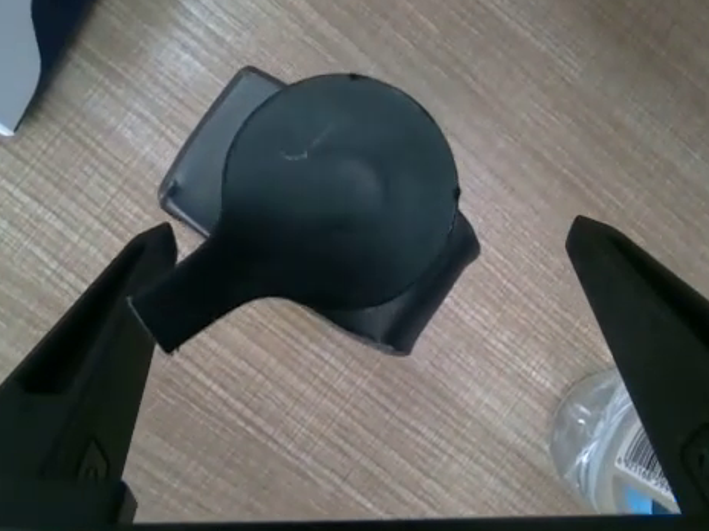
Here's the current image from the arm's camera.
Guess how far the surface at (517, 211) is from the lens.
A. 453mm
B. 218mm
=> B.
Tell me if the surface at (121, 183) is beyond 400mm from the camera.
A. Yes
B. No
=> B.
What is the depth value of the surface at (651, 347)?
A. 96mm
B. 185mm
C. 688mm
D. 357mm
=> A.
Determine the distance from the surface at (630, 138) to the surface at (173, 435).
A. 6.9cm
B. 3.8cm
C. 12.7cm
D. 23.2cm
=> D.
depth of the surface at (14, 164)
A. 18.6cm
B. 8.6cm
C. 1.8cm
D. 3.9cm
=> A.
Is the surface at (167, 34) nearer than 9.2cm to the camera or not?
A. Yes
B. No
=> B.
